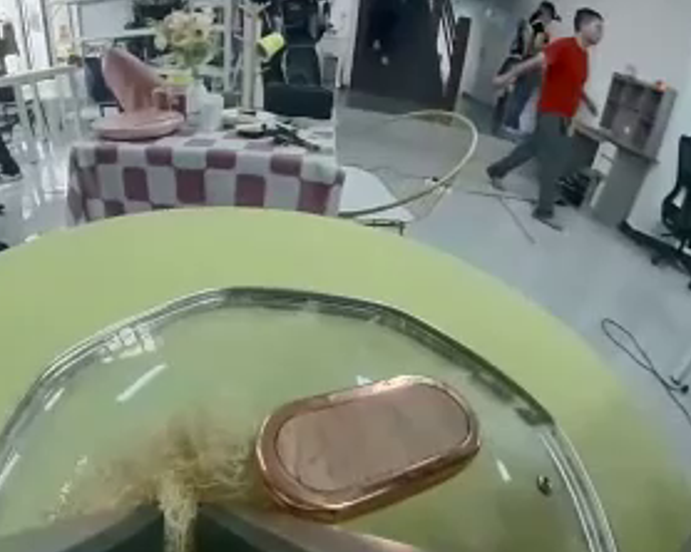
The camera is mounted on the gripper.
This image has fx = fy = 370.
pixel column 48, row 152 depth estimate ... 2.675 meters
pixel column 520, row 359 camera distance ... 0.287 meters
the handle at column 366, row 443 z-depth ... 0.105 meters
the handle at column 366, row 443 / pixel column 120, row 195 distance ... 0.894 meters
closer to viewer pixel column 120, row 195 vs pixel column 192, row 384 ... Pixel column 192, row 384
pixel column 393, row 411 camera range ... 0.118 meters
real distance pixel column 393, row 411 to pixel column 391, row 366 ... 0.125 meters
